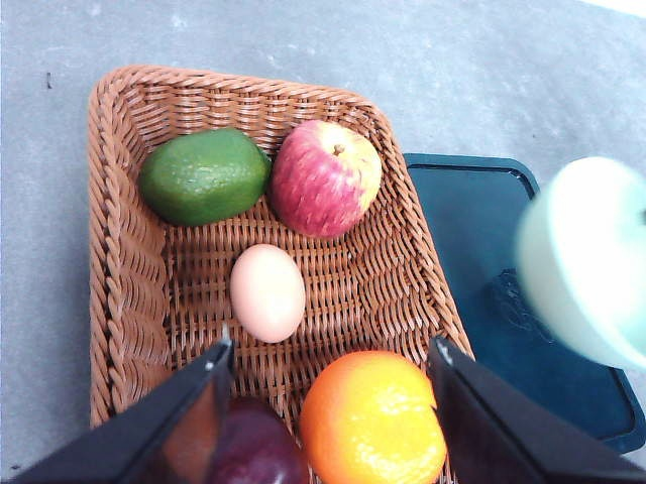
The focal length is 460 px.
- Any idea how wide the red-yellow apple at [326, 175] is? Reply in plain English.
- Around 67 millimetres, I'd say.
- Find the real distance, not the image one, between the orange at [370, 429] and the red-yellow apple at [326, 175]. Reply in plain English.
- 142 millimetres
